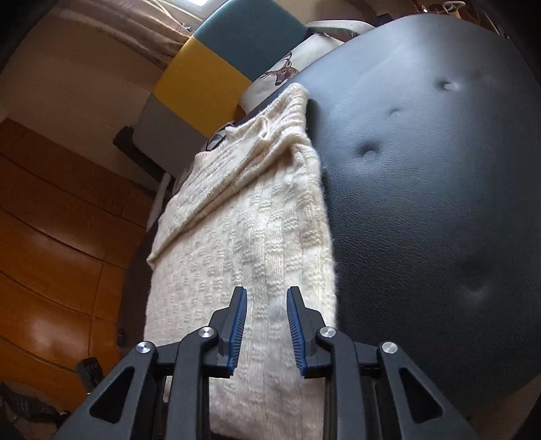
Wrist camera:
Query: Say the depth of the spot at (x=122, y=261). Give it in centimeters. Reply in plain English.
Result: Measured from the camera, the spot at (x=122, y=261) is 121.7 cm away.
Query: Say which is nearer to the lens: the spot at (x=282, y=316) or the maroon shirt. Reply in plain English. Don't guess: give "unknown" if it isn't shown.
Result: unknown
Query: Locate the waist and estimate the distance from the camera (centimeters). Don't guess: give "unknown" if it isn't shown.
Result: unknown
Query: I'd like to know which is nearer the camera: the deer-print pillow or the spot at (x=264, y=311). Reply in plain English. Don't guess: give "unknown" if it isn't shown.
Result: Of the deer-print pillow and the spot at (x=264, y=311), the one in front from the camera's view is the spot at (x=264, y=311).
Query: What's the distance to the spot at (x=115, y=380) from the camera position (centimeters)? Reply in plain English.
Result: Measured from the camera, the spot at (x=115, y=380) is 4.4 cm away.
